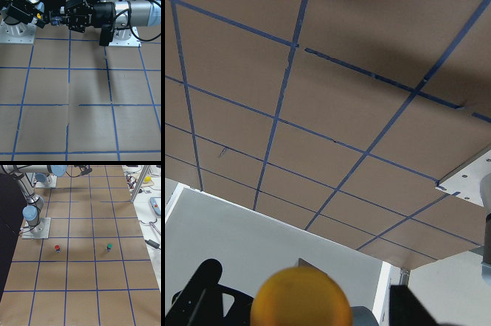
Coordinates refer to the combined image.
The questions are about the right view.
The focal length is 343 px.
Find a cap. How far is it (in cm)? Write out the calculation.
Position in the image: (300, 310)
Edges: (251, 309), (351, 309)
Apparent span = 351 - 251 = 100 px
Actual span: about 3.6 cm
Distance from the camera = focal length * actual span / apparent span = 343 * 3.6 / 100 = 12.3 cm
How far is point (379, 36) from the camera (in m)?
0.56
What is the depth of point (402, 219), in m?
1.09
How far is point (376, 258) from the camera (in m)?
1.50
